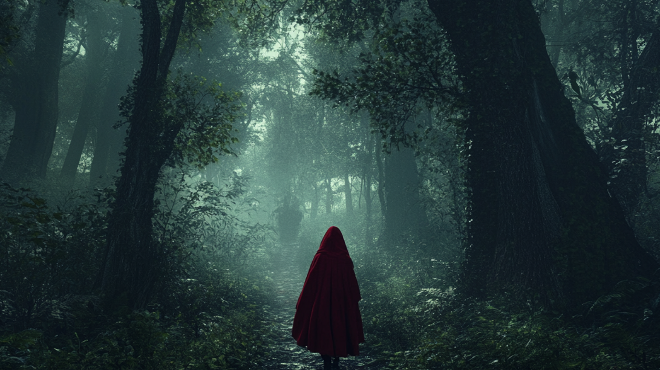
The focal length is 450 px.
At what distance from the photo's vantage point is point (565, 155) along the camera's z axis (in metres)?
8.97

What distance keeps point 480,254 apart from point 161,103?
300 inches

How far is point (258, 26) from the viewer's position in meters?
14.6

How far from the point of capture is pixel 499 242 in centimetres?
937

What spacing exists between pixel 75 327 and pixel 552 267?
8089 mm

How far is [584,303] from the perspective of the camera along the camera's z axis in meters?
7.39

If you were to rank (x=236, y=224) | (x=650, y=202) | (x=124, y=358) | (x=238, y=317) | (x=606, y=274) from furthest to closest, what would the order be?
(x=236, y=224) → (x=650, y=202) → (x=238, y=317) → (x=606, y=274) → (x=124, y=358)

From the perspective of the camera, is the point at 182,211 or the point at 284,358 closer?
the point at 284,358

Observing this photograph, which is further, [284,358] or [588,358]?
[284,358]

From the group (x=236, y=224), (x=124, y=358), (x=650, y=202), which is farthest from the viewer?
(x=236, y=224)

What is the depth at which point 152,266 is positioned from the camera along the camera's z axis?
879 cm

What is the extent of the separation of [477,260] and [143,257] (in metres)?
7.10

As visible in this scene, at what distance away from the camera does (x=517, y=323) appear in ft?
23.5

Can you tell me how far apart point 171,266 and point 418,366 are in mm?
5566

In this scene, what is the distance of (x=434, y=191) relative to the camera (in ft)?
68.0

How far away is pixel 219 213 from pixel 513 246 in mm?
10907

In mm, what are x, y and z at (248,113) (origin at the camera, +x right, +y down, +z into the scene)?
(-6361, -5596, 35442)

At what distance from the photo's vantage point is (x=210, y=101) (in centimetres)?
2681

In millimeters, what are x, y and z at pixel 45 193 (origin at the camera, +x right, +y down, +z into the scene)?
(-10307, 309, 16299)

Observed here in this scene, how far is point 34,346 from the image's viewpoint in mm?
5063

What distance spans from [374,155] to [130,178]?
87.2ft

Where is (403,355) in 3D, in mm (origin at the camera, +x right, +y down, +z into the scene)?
(1206, 2787, 7223)

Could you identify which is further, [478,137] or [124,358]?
[478,137]
